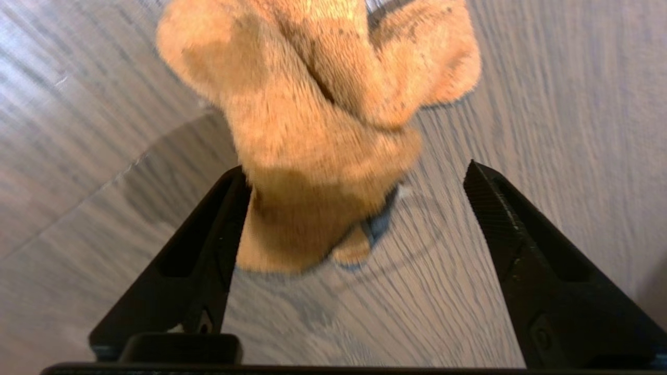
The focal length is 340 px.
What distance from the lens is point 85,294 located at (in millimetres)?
182

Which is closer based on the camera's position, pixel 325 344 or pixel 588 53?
pixel 588 53

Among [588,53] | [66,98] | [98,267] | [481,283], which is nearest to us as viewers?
[66,98]

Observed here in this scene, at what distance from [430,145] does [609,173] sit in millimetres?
159

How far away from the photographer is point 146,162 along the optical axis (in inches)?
6.36

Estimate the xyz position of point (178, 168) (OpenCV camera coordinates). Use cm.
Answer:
(-7.6, -0.8, 16.7)

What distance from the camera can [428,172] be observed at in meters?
0.209

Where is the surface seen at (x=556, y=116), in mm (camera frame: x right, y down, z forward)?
(148, -45, 216)

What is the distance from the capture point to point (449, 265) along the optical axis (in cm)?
25.0

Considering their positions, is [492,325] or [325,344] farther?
[492,325]

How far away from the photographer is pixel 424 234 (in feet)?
0.754

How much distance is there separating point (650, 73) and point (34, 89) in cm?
34.9

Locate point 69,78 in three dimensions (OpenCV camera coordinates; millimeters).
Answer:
(-110, -45, 140)

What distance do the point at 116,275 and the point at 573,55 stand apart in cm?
29.6

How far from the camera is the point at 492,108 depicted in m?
0.201

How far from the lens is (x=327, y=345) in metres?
0.253

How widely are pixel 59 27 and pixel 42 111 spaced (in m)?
0.036

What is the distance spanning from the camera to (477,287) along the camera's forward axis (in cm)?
27.0

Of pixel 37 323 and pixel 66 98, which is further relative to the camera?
pixel 37 323

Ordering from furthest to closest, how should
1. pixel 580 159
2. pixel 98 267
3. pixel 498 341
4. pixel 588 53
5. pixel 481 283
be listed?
pixel 498 341, pixel 481 283, pixel 580 159, pixel 588 53, pixel 98 267

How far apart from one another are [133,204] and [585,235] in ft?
1.075

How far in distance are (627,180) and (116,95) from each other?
344mm

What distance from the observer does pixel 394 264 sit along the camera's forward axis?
0.235 metres
